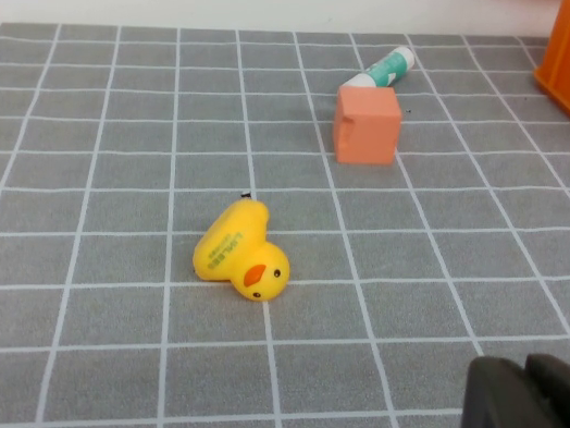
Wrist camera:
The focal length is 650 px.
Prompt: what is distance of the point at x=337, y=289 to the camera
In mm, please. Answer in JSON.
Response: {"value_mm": 346}

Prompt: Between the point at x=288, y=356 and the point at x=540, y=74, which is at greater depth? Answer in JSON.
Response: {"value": "point at x=540, y=74"}

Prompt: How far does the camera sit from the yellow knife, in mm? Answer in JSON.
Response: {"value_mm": null}

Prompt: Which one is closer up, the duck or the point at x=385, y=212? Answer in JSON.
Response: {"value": "duck"}

